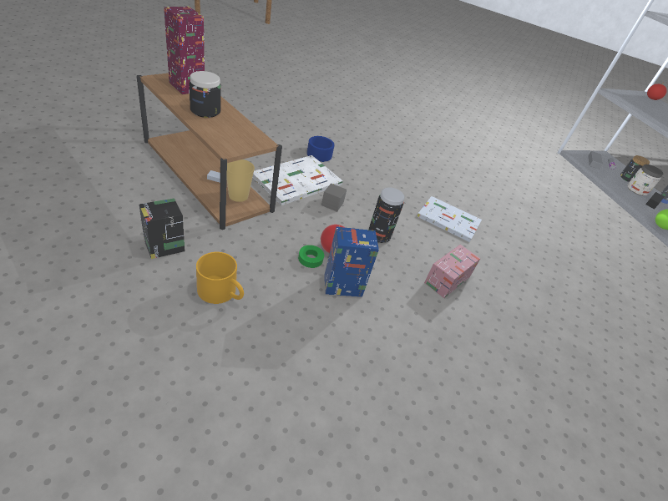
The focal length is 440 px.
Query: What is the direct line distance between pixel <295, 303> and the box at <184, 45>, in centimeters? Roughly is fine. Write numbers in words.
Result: seventy-four centimetres
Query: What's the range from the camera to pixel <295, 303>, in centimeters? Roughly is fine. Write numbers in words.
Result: one hundred three centimetres
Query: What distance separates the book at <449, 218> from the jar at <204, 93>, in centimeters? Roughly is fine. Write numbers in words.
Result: eighty centimetres
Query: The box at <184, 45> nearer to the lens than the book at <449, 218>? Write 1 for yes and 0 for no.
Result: 1
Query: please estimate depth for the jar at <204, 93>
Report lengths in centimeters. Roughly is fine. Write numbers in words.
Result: one hundred eleven centimetres
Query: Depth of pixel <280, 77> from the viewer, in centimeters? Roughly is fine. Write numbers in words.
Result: one hundred ninety-six centimetres
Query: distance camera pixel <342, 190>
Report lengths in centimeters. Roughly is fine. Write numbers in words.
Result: one hundred thirty-one centimetres
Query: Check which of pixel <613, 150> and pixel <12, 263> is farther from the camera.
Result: pixel <613, 150>
